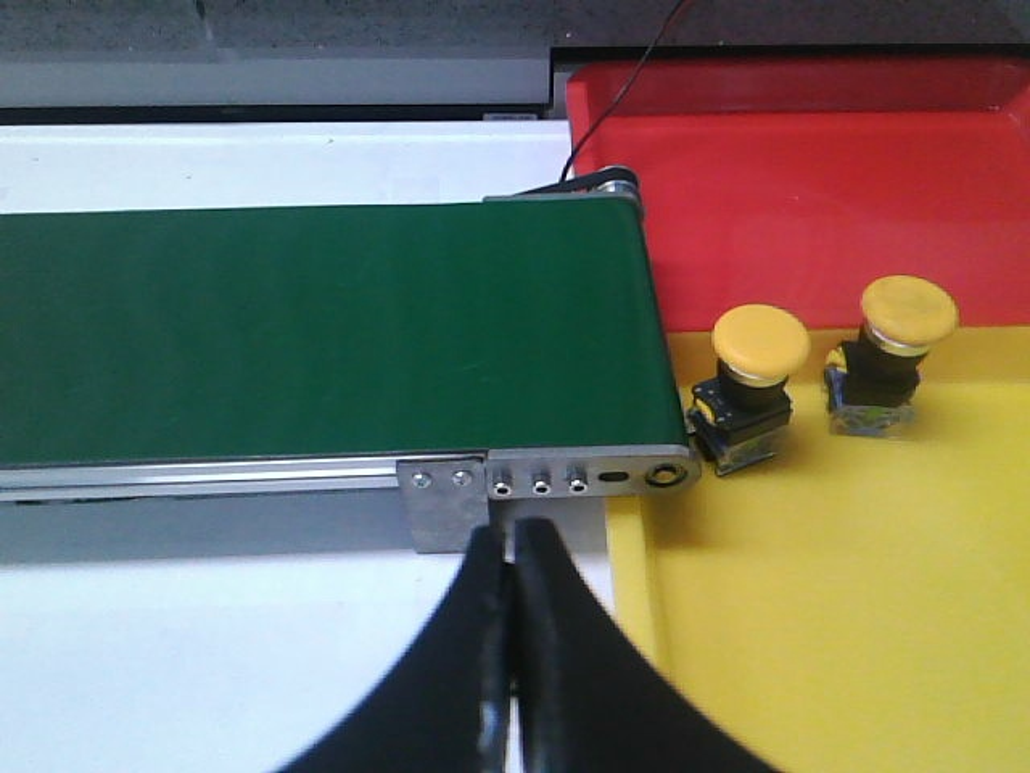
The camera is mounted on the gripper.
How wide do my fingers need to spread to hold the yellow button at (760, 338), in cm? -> 3.7 centimeters.
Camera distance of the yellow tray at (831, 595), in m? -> 0.326 meters.
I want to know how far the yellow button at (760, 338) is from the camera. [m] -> 0.317 meters.
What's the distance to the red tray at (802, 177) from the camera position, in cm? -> 51.1 centimeters.
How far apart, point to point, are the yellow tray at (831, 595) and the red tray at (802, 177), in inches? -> 11.4 inches.
